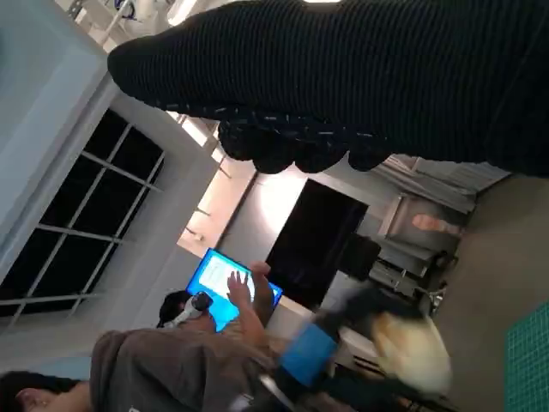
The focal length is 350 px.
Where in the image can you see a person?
(172,361)

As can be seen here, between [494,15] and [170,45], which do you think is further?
[170,45]

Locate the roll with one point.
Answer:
[412,344]

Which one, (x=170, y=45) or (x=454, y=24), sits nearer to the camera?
(x=454, y=24)

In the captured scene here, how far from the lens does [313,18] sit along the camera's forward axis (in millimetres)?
66

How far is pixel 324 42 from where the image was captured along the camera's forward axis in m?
0.06

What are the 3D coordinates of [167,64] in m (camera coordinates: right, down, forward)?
(-0.024, -0.032, 0.078)

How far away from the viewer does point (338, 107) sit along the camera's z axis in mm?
67

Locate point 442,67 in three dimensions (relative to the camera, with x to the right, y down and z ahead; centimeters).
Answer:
(2.8, -2.3, 5.7)

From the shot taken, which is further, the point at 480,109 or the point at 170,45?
the point at 170,45

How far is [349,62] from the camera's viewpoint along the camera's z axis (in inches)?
2.49

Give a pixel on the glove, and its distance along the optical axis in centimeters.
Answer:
(360, 77), 6.3 centimeters

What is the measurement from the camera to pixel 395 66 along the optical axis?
0.06 metres

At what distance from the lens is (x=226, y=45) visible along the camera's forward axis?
7.1cm

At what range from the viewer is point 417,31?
5.8cm

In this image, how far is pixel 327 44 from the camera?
0.06m
